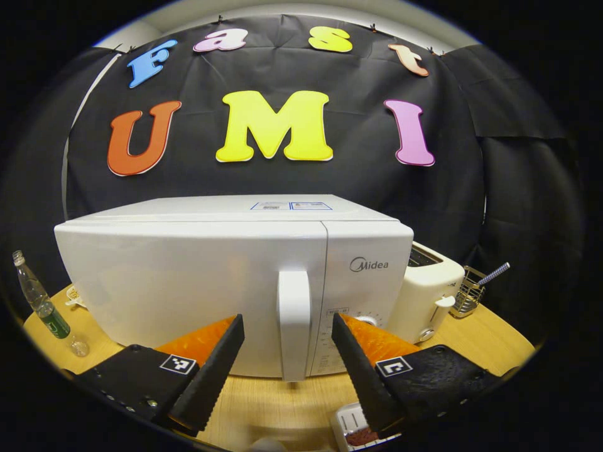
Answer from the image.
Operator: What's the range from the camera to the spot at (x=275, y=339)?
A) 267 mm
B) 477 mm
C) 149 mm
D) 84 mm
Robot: C)
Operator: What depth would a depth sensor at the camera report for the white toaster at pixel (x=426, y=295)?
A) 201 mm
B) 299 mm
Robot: A)
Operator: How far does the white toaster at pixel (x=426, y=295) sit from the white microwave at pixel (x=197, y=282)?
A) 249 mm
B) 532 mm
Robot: A)
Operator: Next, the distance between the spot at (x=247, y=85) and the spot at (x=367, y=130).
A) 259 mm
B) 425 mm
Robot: B)
